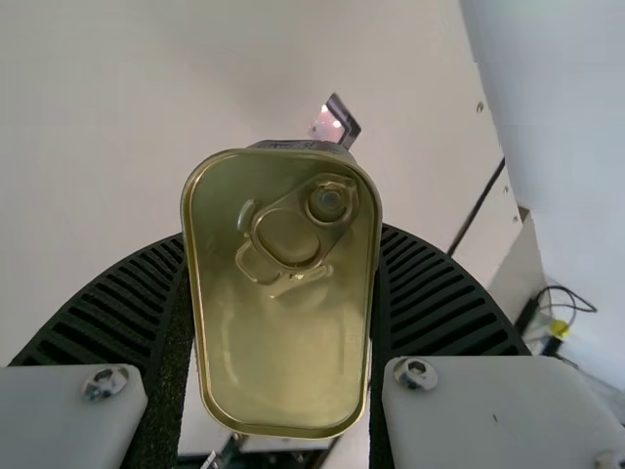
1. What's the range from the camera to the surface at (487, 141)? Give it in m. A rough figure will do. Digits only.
0.65
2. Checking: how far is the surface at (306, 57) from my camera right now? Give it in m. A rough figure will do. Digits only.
0.34
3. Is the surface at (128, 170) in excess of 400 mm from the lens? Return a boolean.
False
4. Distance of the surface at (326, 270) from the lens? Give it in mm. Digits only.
107
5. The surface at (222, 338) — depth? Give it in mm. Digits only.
113
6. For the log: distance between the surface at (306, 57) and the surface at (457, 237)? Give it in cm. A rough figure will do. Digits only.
50
